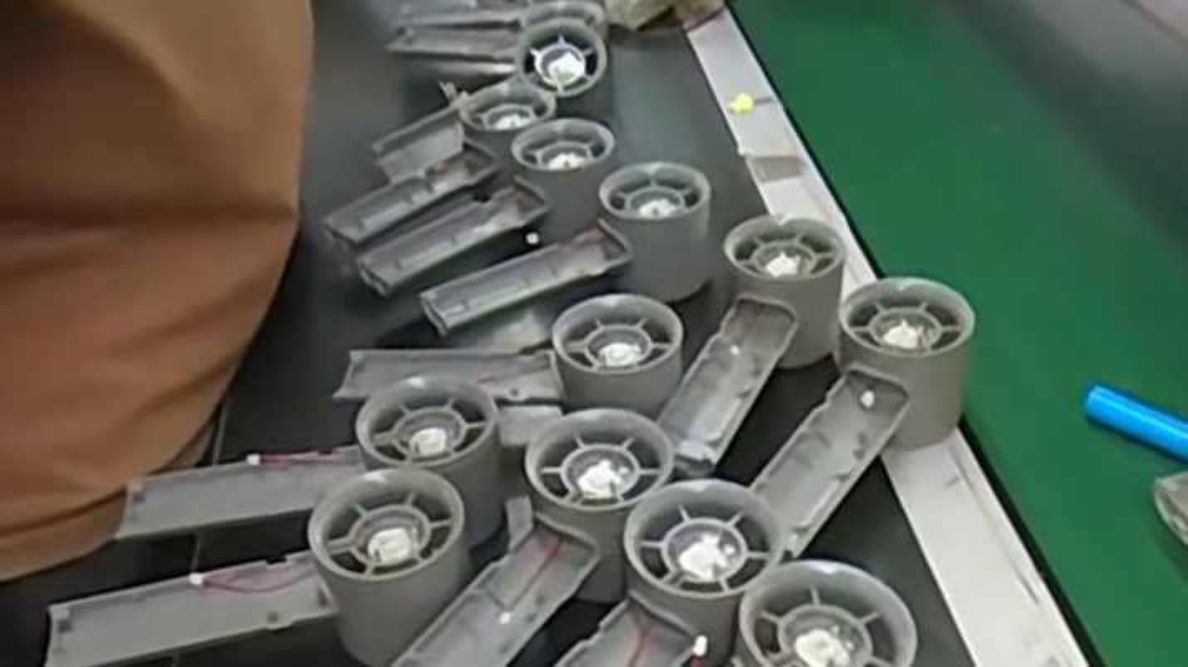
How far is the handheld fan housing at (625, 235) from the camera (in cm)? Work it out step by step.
Edge pixels: (421, 295), (709, 251)
Physical size ≈ 15.5 cm
Size in the image = √((709 − 421)² + (295 − 251)²) = 291 px
Focal length ≈ 1220 px
Depth = focal length × physical size / size in the image = 1220 × 15.5 / 291 = 65.0 cm
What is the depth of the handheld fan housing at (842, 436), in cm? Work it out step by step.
Edge pixels: (937, 282), (799, 554)
Physical size ≈ 13.4 cm
Size in the image = √((937 − 799)² + (554 − 282)²) = 305 px
Depth = focal length × physical size / size in the image = 1220 × 13.4 / 305 = 53.6 cm
